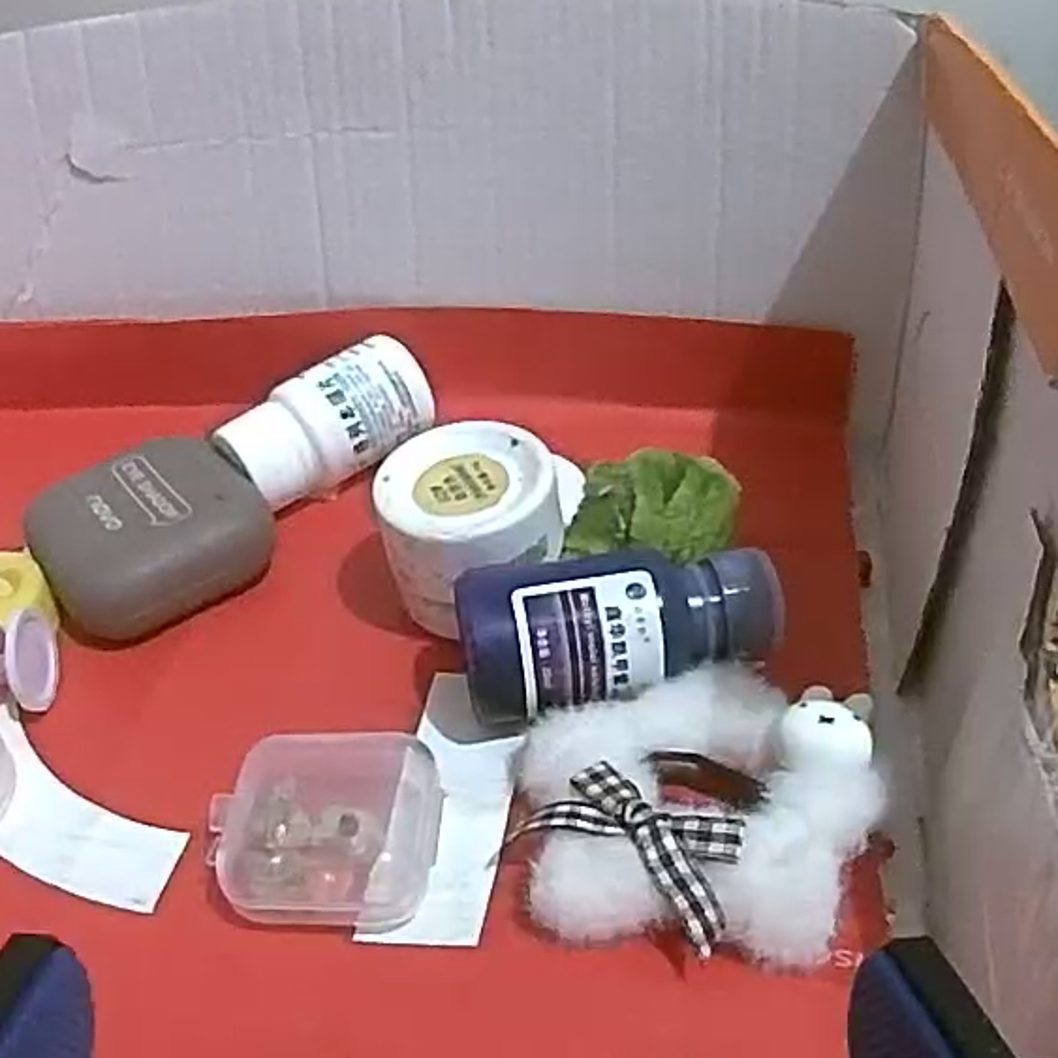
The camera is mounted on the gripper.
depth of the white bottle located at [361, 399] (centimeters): 26
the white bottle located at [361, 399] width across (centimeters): 3
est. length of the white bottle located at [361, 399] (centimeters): 5
